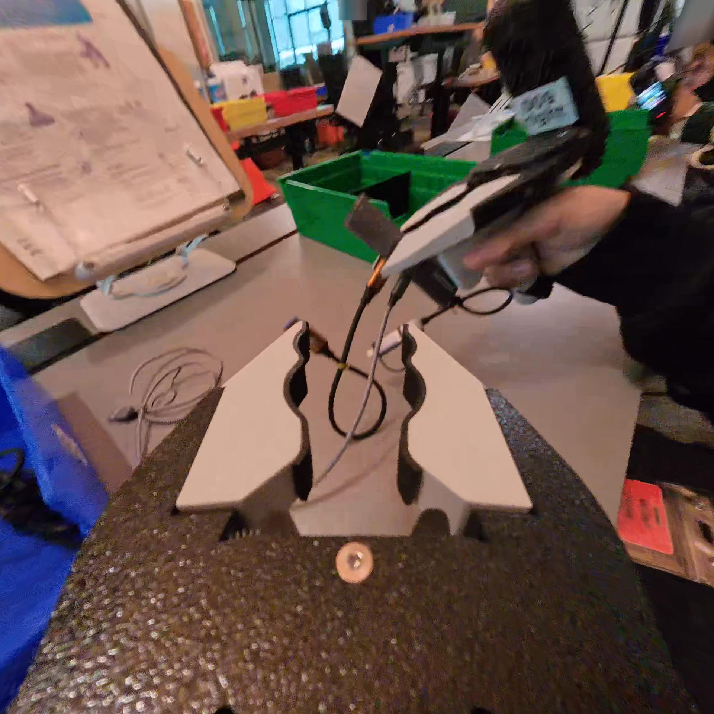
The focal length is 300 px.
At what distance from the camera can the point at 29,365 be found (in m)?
0.395

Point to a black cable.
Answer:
(345, 366)

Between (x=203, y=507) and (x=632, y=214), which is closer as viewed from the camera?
(x=203, y=507)

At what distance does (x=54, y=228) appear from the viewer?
13.04 inches

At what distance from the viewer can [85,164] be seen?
35.2cm

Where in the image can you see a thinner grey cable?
(367, 390)

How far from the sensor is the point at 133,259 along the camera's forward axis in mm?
376

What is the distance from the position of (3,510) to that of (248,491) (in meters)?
0.274

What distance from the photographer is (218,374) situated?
34.1 centimetres

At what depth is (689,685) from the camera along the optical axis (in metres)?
0.177

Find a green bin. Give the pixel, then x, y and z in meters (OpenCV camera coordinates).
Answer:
[340, 200], at (-0.025, -0.233, 0.447)

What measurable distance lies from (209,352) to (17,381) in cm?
16.4

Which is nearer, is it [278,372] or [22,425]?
[278,372]

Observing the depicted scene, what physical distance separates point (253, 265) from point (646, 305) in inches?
20.49

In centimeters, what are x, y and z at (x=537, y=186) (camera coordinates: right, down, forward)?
(10.9, -10.3, 18.1)

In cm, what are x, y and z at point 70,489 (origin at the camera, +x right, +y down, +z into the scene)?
(-16.2, 7.4, 16.9)

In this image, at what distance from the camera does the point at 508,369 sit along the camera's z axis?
11.75 inches

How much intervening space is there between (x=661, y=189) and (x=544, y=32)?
2.072 ft

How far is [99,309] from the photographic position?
0.477m

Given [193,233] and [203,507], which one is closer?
[203,507]
